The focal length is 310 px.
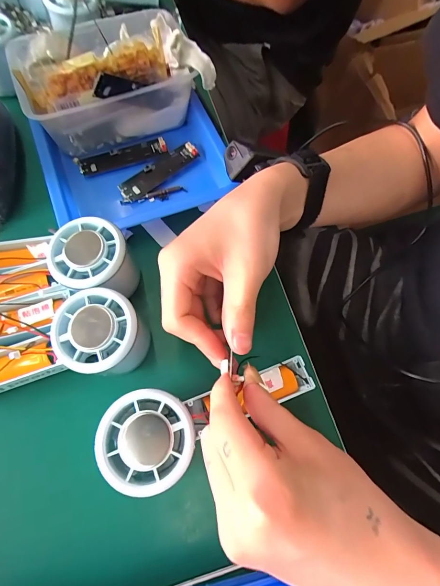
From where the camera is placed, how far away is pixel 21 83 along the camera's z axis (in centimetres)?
24.6

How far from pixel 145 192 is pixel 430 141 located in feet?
0.911

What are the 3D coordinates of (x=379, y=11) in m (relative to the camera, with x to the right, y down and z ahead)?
(0.656, -1.172, 1.325)

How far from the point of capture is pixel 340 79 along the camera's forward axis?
0.970 meters

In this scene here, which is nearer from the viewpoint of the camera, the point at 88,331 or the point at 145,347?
the point at 88,331

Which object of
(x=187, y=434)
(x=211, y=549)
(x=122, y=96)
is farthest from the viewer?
(x=122, y=96)

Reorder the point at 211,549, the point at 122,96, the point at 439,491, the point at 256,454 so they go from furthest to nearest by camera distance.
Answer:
the point at 439,491
the point at 122,96
the point at 211,549
the point at 256,454

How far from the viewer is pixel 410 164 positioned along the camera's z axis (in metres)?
0.308

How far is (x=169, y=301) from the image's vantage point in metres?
0.196

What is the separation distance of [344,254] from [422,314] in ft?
0.313

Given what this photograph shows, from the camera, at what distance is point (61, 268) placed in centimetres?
22.7

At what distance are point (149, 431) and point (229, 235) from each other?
129 millimetres

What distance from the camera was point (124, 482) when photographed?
176 mm

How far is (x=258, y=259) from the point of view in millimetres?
204

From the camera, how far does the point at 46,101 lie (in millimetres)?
264

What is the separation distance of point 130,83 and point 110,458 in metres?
0.294

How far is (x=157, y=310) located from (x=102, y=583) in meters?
0.191

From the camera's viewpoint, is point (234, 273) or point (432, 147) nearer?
point (234, 273)

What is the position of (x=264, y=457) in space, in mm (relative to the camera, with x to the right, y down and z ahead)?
(20, 76, 148)

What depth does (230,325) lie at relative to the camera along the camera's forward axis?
0.661 ft

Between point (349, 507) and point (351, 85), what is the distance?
105.1 cm

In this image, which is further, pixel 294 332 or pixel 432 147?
pixel 432 147

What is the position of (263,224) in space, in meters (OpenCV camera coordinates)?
(0.027, -0.045, 0.205)
